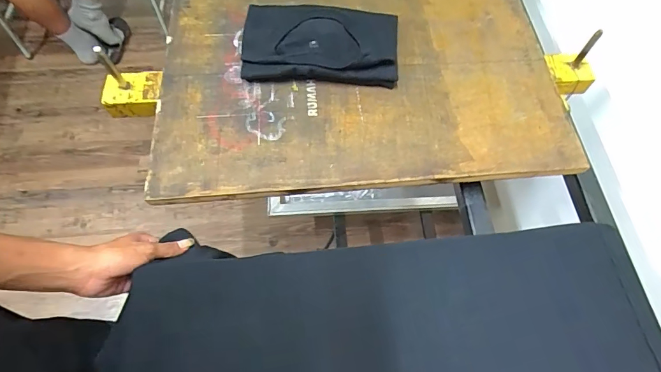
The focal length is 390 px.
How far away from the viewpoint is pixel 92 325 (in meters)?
0.591

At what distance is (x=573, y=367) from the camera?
1.454ft

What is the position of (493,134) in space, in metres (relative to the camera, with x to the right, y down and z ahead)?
(0.239, -0.077, 0.556)

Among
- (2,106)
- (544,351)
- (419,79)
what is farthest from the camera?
(2,106)

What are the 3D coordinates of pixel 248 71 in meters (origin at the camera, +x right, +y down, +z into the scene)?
(-0.120, -0.172, 0.588)

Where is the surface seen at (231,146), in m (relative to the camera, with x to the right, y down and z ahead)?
(-0.135, -0.055, 0.545)

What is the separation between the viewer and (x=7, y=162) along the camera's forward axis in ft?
4.962

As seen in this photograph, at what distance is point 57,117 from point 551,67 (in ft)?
5.609

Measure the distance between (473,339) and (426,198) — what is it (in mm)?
782

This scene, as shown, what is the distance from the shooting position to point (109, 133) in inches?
60.57

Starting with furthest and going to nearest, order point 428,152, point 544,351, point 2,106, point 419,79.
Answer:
1. point 2,106
2. point 419,79
3. point 428,152
4. point 544,351

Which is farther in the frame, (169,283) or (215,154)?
(215,154)

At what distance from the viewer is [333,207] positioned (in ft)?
3.951

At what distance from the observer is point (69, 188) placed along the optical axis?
1473 millimetres

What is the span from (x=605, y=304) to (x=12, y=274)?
0.652m

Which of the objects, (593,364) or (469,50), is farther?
(469,50)

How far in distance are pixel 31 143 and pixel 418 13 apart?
1.545m

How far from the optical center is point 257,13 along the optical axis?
63.7 centimetres

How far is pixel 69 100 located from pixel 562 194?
1.798 metres

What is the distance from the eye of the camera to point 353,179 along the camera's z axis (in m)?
0.523

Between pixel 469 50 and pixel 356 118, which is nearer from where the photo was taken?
pixel 356 118

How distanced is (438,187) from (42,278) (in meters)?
0.971

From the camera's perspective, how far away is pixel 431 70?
610 millimetres
